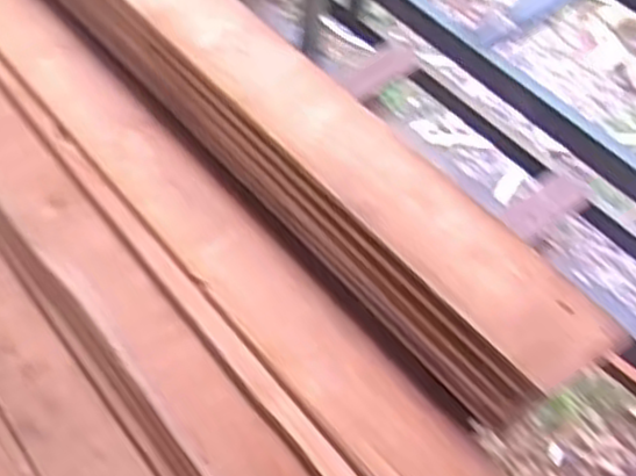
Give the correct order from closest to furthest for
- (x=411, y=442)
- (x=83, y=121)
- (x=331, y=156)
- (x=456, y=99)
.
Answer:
1. (x=411, y=442)
2. (x=331, y=156)
3. (x=83, y=121)
4. (x=456, y=99)

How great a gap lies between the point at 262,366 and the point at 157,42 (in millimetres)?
696

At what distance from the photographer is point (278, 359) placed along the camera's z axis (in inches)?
57.07

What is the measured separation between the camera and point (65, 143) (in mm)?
1667

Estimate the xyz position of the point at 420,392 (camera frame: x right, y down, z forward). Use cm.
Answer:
(16.5, 26.0, 146.0)

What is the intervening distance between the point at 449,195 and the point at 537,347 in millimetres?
357

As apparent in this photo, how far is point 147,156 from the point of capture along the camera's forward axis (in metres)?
1.647

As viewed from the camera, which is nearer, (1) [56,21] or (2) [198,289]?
(2) [198,289]

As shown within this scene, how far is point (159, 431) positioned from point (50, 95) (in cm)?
77.0

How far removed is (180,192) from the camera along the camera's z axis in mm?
1611

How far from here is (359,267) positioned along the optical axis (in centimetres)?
153.2

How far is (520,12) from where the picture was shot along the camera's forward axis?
1.941 m

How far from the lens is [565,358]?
4.550ft

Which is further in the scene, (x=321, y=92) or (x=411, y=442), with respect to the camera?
(x=321, y=92)

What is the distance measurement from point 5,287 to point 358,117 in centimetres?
73.3

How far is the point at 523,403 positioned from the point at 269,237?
0.530 metres

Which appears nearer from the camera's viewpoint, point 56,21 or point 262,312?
point 262,312

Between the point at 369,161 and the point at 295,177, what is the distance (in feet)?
0.454

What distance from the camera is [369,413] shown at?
4.628ft

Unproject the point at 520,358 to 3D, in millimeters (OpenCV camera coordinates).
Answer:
(310, 187, 1373)

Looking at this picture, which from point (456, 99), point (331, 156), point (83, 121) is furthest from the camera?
point (456, 99)

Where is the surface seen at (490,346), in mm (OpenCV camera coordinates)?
(265, 170, 1381)

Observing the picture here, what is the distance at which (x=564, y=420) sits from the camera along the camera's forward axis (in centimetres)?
228.8
